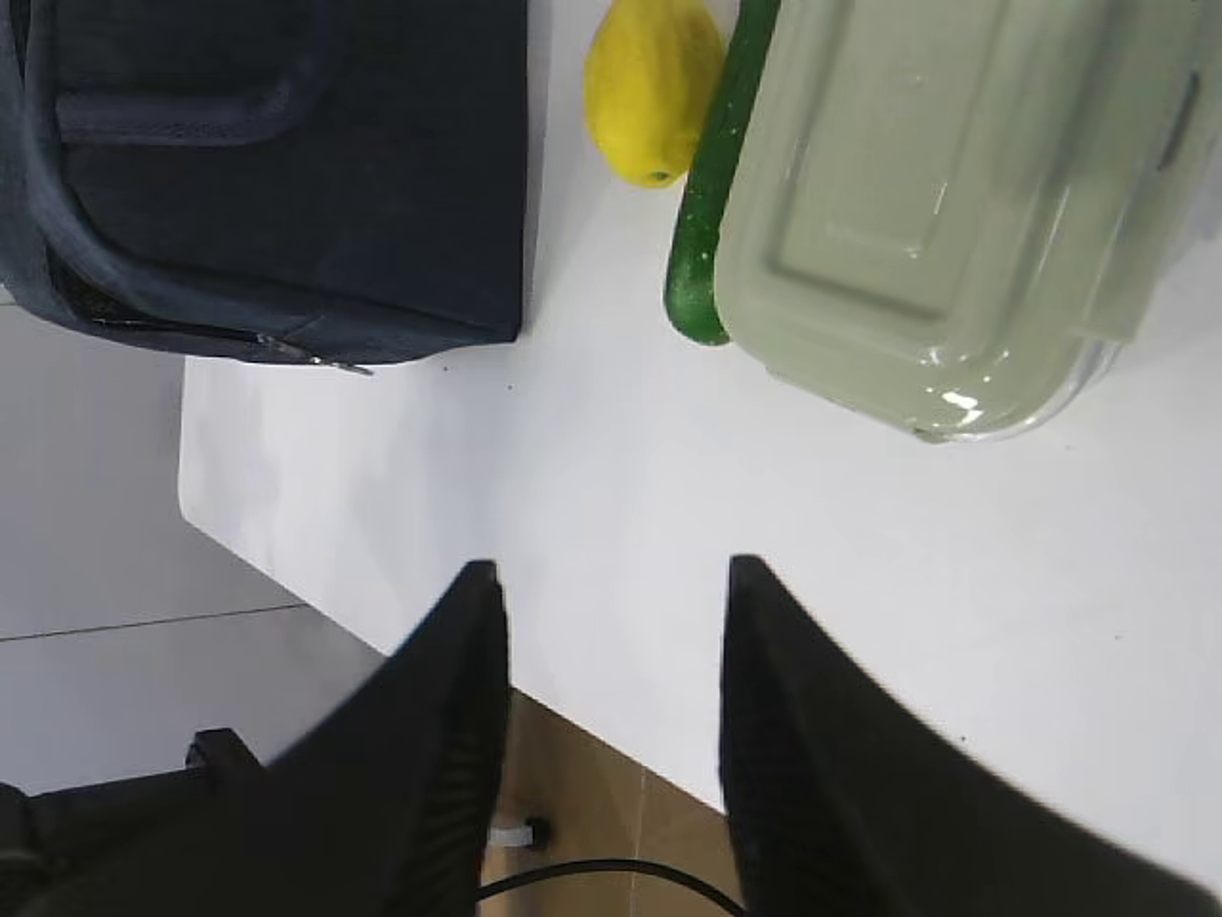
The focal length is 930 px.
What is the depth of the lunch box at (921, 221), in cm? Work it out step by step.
True size: about 10.6 cm
Edges: (722, 221), (1186, 221)
Size in pixels = 1186 - 722 = 464 px
Depth = focal length * true size / size in pixels = 930 * 10.6 / 464 = 21.2 cm
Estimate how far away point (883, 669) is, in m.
0.28
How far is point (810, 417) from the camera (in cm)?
29.7
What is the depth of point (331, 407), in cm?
57.9
